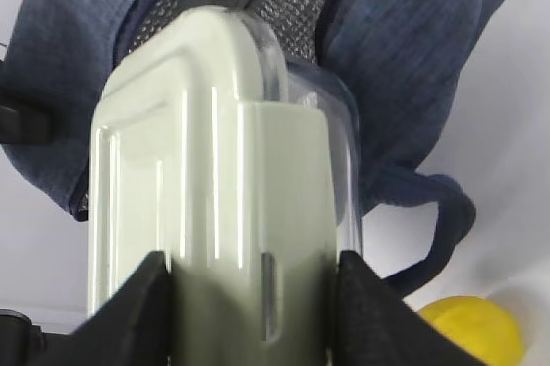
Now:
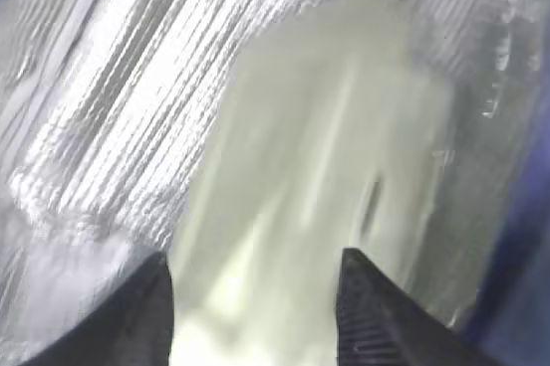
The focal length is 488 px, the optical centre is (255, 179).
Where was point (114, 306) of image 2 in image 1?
on the gripper
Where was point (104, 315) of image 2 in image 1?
on the gripper
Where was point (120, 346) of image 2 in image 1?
on the gripper
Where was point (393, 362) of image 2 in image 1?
on the gripper
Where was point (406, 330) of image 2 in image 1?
on the gripper
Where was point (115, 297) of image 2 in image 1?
on the gripper
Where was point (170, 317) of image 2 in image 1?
on the gripper
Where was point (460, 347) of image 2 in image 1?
on the gripper
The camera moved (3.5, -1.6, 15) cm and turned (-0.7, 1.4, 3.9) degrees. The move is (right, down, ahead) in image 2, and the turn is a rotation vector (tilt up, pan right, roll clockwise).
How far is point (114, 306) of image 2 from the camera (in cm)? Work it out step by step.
Same point in image 1: it moves with the camera, so can't triangulate
Depth ~ 8.9 cm
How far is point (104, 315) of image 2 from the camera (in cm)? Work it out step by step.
Same point in image 1: it moves with the camera, so can't triangulate
Depth ~ 8.6 cm
